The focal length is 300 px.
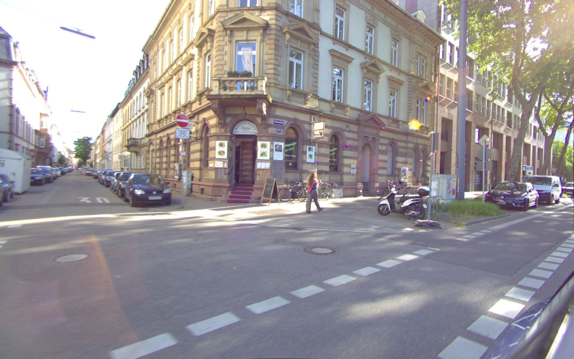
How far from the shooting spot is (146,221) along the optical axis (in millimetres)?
8726

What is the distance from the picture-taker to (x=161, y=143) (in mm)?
26461

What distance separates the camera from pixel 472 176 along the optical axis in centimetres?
3206

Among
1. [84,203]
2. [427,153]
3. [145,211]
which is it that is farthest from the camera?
[427,153]

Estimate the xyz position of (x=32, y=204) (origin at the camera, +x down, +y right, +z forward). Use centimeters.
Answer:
(116, -1065, 1260)

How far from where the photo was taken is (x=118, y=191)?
17.8m

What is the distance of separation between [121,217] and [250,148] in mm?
8996

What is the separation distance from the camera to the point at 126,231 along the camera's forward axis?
7403mm

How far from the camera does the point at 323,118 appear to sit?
17481 millimetres

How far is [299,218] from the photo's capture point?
10.2 meters

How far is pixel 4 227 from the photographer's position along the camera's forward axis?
7566mm

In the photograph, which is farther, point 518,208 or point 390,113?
point 390,113

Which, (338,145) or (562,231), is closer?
(562,231)

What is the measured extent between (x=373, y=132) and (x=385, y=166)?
2851 millimetres

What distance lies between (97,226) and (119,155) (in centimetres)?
4353

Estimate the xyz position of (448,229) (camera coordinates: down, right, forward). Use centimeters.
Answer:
(152, 487, 874)

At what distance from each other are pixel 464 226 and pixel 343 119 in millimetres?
10370

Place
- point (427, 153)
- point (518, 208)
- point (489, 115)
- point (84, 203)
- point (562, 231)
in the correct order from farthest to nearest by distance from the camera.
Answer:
point (489, 115)
point (427, 153)
point (518, 208)
point (84, 203)
point (562, 231)

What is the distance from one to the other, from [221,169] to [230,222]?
6.47 metres

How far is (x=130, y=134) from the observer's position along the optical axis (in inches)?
1635

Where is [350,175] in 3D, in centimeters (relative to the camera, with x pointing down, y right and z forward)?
(-6, 438, 1921)

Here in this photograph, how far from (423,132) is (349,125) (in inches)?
364

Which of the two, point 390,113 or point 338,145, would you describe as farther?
point 390,113
